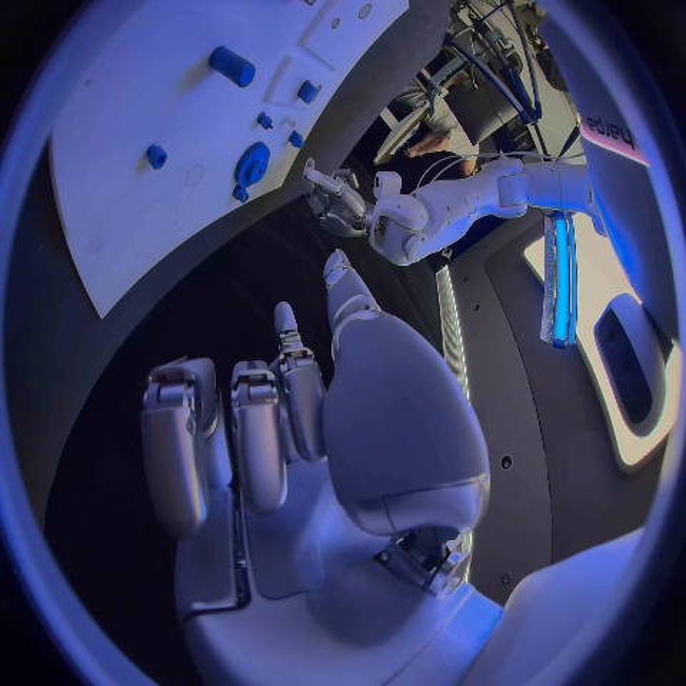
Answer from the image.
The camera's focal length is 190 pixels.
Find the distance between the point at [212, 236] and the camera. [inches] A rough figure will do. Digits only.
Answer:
12
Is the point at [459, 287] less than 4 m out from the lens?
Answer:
yep
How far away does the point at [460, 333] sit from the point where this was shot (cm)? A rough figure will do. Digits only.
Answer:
190
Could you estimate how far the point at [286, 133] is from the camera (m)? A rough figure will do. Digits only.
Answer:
0.23
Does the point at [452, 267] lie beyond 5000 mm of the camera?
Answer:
nope
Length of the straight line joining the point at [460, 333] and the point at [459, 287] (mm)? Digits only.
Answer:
718
